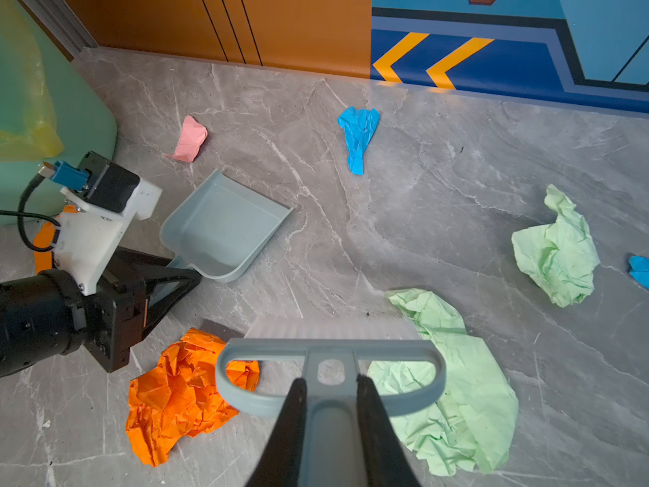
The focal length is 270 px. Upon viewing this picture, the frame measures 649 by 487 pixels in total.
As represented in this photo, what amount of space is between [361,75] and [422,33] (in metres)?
0.112

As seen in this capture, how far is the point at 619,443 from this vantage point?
21.4cm

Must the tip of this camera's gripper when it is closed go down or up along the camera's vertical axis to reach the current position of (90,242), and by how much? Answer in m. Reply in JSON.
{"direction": "up", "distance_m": 0.048}

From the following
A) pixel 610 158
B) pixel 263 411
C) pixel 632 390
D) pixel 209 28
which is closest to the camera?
pixel 263 411

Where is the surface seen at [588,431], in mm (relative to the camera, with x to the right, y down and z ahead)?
(213, 142, 219)

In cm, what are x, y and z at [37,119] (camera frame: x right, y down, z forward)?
(-29.5, -11.9, 28.6)

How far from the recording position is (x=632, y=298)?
0.252m

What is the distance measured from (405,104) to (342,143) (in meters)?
0.111

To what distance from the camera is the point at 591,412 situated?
0.224m

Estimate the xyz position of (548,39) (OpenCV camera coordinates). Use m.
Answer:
(0.280, -0.238, 0.325)

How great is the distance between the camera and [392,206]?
324 millimetres

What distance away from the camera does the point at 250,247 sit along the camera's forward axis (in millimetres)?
325

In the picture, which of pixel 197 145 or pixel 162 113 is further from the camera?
pixel 162 113

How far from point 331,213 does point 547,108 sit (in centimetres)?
32.2

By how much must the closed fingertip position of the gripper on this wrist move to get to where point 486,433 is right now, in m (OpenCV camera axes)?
(0.124, 0.090, 0.117)

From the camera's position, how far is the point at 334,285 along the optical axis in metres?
0.295

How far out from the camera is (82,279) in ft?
0.686

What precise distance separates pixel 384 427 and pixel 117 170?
0.229m

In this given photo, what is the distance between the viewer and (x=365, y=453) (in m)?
0.061

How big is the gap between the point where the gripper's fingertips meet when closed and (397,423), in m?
0.177

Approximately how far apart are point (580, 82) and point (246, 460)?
0.568 meters

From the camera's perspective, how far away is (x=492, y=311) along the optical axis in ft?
0.866

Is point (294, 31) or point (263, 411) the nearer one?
point (263, 411)

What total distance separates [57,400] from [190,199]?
23.2 cm

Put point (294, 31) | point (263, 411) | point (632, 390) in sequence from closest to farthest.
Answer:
point (263, 411) < point (632, 390) < point (294, 31)

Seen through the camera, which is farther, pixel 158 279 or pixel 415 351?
pixel 158 279

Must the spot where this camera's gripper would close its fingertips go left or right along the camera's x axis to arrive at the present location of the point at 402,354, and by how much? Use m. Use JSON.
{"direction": "right", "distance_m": 0.029}
